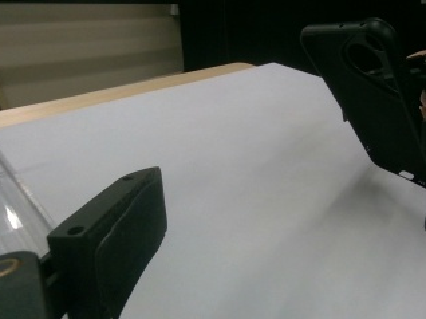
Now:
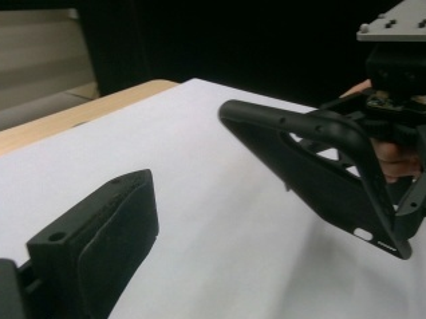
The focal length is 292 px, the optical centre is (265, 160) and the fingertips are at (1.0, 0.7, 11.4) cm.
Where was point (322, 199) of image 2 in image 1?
[374, 135]
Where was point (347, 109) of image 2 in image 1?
[408, 67]
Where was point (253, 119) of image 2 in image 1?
[322, 30]
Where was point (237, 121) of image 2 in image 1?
[312, 34]
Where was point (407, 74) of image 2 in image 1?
out of view
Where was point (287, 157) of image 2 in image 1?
[345, 81]
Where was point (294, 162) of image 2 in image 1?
[350, 86]
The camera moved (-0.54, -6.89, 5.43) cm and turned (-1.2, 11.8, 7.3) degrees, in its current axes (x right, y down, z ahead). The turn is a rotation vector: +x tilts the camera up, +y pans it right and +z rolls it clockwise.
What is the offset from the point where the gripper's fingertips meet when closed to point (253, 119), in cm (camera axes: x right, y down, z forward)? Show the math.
Match in image 1: (322, 30)
Lens distortion: small
Without the rotation = (322, 30) rotated by (1.2, -11.8, -7.3) degrees = (244, 22)
Parallax in y = 22 - 119 = -97 px
Pixels from centre = 22 - 160 = -138 px
Depth = (focal length * move down - pixels from centre * move ahead) / parallax = (292 * (-6.89) - (-138) * 5.43) / (-97) = (-2011.88 - (-749.34)) / (-97) = -1262.54 / (-97) = 13.0 cm
Right of the camera = (x - centre x) * depth / focal length = (253 - 265) * 13.0 / 292 = -0.5 cm
Down from the camera = (y - centre y) * depth / focal length = (119 - 160) * 13.0 / 292 = -1.8 cm
Offset = (right, down, depth) - fingertips = (-0.5, -1.8, 13.0) - (1.0, 0.7, 11.4) = (-1.5, -2.5, 1.6) cm
Between the fingers? no
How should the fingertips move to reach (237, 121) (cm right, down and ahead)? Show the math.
Match in image 1: (312, 34)
Lens distortion: small
Without the rotation = (312, 34) rotated by (1.2, -11.8, -7.3) degrees = (235, 26)
Parallax in y = 26 - 121 = -95 px
Pixels from centre = 26 - 160 = -134 px
Depth = (focal length * move down - pixels from centre * move ahead) / parallax = (292 * (-6.89) - (-134) * 5.43) / (-95) = (-2011.88 - (-727.62)) / (-95) = -1284.26 / (-95) = 13.5 cm
Right of the camera = (x - centre x) * depth / focal length = (237 - 265) * 13.5 / 292 = -1.3 cm
Down from the camera = (y - centre y) * depth / focal length = (121 - 160) * 13.5 / 292 = -1.8 cm
Offset = (right, down, depth) - fingertips = (-1.3, -1.8, 13.5) - (1.0, 0.7, 11.4) = (-2.3, -2.5, 2.1) cm
Between the fingers? no
